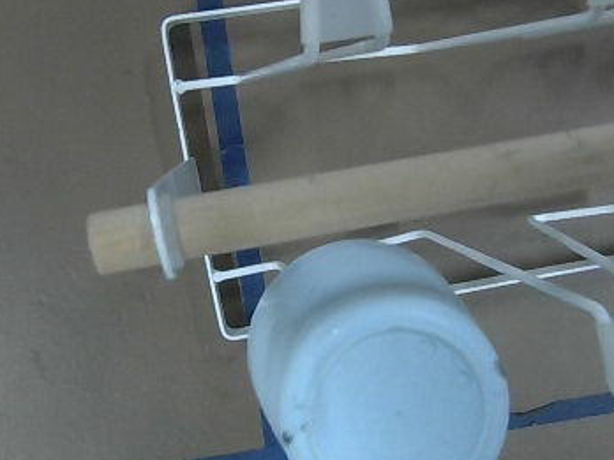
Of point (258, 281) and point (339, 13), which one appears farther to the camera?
point (258, 281)

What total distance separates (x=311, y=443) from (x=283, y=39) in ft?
0.637

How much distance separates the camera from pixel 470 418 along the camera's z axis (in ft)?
0.639

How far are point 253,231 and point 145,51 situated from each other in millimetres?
187

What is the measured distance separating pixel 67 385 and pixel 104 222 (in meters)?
0.199

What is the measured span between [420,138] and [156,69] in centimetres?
11.3

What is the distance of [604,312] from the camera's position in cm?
20.3

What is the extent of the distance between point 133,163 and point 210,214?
0.587 feet

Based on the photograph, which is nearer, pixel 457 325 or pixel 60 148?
pixel 457 325

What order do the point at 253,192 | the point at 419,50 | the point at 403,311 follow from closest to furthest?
the point at 253,192 < the point at 403,311 < the point at 419,50

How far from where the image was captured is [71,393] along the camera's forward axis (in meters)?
0.350

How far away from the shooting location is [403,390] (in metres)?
0.193

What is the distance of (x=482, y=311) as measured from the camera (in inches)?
14.14

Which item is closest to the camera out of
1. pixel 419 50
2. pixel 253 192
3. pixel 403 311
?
pixel 253 192

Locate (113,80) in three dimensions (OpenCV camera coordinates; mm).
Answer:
(-78, -60, 336)

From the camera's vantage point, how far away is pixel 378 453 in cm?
19.4

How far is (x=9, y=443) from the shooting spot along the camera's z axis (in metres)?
0.351

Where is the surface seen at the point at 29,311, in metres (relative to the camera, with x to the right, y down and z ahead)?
(-0.115, 0.034, 0.345)

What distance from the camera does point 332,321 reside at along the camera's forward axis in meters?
0.194

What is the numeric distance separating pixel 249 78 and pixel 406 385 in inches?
7.11

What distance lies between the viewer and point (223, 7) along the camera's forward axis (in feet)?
1.101

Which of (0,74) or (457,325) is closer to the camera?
(457,325)

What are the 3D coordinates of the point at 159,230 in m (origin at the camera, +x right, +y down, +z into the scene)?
(-0.030, 0.000, 0.167)
